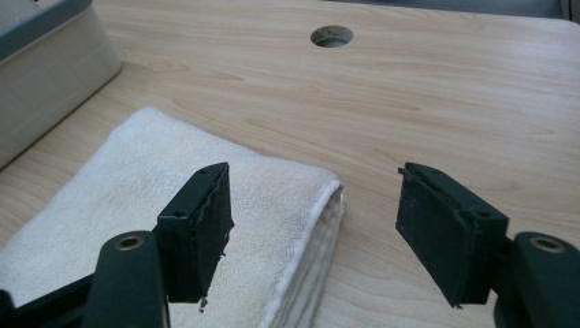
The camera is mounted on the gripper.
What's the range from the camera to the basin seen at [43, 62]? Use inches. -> It's about 10.5 in away.
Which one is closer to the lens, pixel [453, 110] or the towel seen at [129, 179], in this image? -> The towel seen at [129, 179], it seems.
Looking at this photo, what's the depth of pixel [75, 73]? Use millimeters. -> Approximately 296 mm.
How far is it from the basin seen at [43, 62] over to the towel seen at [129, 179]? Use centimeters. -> Around 18.4 cm.
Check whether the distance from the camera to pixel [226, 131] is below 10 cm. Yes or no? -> No.
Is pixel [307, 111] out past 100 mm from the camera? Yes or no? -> Yes.
